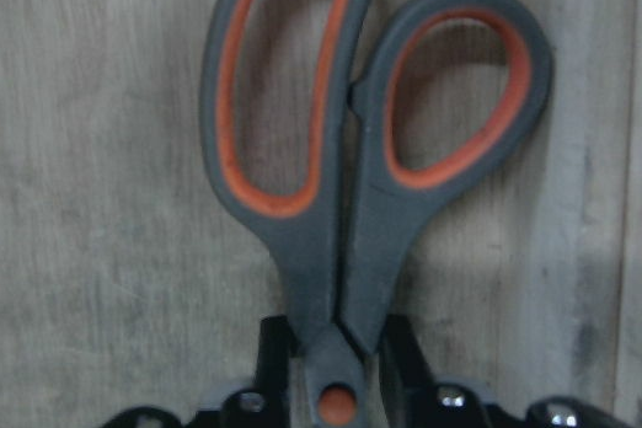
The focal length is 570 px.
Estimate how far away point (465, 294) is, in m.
0.156
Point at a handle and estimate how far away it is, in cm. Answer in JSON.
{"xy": [295, 225], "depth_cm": 13.4}
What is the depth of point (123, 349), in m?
0.153
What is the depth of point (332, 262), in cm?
13.5
